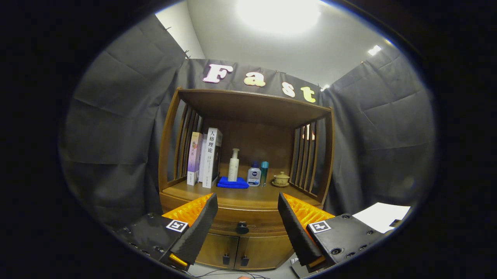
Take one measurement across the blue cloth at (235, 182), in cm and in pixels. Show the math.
Physical size ≈ 11.8 cm
Edge pixels: (218, 181), (246, 183)
Size in pixels = √((246 - 218)² + (183 - 181)²) = 28 px
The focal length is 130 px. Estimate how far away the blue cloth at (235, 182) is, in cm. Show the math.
Distance from the camera = focal length · physical size / size in pixels = 130 · 11.8 / 28 = 54.8 cm
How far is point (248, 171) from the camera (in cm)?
56.7
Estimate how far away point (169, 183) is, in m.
0.356
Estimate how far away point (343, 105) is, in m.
1.101
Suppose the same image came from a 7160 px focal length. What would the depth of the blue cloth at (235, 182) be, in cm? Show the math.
Distance from the camera = focal length · physical size / size in pixels = 7160 · 11.8 / 28 = 3017.4 cm
